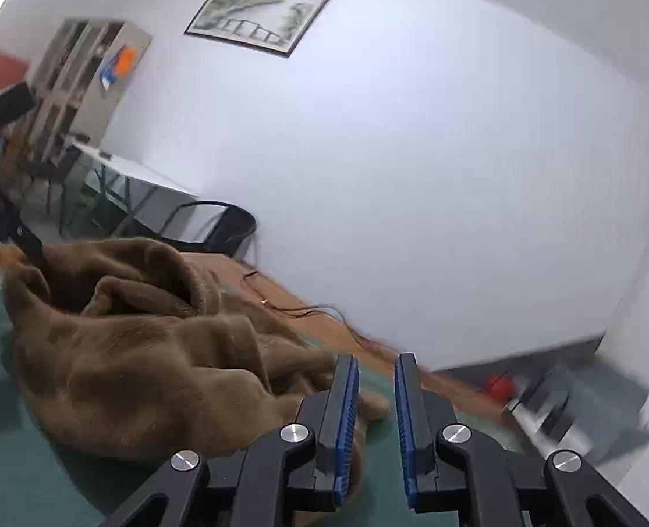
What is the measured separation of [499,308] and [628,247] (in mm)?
956

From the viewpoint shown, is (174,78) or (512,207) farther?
(174,78)

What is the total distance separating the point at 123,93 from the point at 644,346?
13.698ft

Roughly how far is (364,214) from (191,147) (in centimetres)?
134.1

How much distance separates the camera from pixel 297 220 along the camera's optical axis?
7.131ft

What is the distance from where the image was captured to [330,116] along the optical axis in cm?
206.5

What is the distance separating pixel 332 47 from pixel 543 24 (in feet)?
4.661

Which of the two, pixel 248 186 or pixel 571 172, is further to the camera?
pixel 248 186

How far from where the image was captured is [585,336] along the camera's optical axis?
1736 mm

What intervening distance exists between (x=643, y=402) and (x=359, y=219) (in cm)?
183.0

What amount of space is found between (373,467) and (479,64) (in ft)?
7.345

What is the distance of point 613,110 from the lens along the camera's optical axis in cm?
156.0

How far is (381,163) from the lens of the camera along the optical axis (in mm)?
2007

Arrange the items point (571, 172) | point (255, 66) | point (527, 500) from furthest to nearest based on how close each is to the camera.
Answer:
point (255, 66)
point (571, 172)
point (527, 500)

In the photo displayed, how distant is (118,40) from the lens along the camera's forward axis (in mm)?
2225

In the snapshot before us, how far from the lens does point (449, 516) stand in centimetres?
24.4

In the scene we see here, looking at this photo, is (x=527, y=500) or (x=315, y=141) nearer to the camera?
(x=527, y=500)

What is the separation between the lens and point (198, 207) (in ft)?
7.547

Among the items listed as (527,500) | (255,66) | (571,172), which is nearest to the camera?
(527,500)

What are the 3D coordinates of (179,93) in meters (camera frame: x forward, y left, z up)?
(2.355, 1.139, 1.277)

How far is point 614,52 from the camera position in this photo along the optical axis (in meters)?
1.495

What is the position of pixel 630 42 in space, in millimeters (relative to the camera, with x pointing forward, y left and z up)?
(1438, -2042, 1603)

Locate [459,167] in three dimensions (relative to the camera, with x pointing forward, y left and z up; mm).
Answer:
(1886, -754, 555)
